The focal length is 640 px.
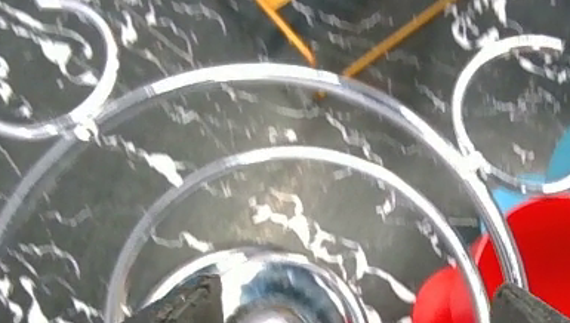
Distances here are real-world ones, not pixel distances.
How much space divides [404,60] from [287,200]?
0.13 m

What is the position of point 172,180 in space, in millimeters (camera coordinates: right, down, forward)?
(-72, 13, 431)

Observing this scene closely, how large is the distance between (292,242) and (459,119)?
5.76 inches

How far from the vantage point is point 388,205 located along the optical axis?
428 millimetres

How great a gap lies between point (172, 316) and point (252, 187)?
0.31m

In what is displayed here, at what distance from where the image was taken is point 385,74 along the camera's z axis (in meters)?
0.46

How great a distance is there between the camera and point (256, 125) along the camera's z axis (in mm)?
443

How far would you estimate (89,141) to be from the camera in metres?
0.44

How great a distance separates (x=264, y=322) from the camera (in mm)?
397

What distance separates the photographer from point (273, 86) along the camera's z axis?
1.480 ft

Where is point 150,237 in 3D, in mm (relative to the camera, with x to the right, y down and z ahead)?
(-84, 49, 418)

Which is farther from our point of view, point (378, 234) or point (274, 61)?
point (274, 61)

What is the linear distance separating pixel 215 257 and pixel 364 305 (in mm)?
101

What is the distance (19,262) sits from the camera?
41.3 centimetres

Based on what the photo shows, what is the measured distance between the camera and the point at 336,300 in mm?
407

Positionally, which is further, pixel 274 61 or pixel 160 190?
pixel 274 61

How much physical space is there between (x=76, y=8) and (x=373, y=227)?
0.827 feet

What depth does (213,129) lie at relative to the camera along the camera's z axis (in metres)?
0.44

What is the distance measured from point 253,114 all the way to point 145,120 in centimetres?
7.1

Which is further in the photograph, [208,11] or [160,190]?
[208,11]

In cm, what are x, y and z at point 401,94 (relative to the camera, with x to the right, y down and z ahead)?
(8.3, -4.7, 45.1)
